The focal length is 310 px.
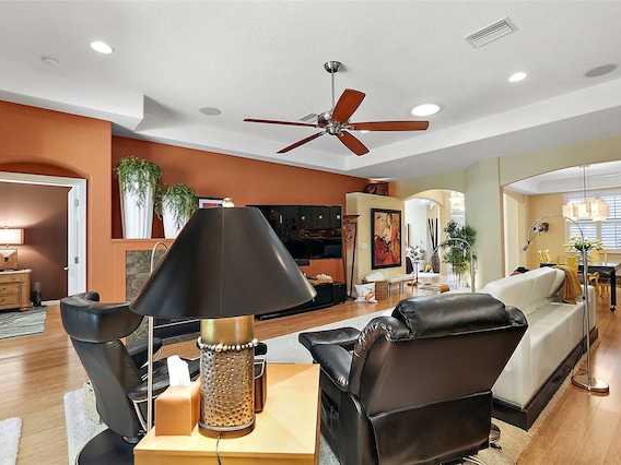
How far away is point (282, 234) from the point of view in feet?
18.3

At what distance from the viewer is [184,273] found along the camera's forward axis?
2.83 feet

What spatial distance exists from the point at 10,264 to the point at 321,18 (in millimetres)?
7289

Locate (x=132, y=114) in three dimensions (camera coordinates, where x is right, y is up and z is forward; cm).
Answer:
(-199, 133, 354)

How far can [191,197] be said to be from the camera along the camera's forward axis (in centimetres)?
421

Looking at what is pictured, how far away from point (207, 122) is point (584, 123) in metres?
4.84

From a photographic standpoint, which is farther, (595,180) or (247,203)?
(595,180)

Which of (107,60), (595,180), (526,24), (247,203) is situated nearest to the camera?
(526,24)

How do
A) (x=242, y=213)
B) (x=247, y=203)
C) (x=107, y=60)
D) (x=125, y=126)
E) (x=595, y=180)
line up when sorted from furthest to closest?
1. (x=595, y=180)
2. (x=247, y=203)
3. (x=125, y=126)
4. (x=107, y=60)
5. (x=242, y=213)

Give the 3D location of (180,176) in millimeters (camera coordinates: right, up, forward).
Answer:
(-1993, 863, 4849)

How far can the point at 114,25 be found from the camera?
2.39 meters

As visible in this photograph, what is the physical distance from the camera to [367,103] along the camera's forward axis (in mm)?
3793

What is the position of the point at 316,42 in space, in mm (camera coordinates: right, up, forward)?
(48, 1569, 2590)

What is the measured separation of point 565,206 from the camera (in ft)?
23.2

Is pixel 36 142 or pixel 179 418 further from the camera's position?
pixel 36 142

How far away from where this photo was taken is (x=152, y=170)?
3863 millimetres

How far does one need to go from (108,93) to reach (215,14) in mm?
1870

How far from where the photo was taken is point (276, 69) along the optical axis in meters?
3.04

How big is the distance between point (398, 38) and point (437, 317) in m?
2.30

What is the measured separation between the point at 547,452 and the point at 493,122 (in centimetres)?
381

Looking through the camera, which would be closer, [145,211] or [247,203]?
[145,211]

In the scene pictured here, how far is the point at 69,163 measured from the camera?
3.41m

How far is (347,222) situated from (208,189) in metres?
3.04
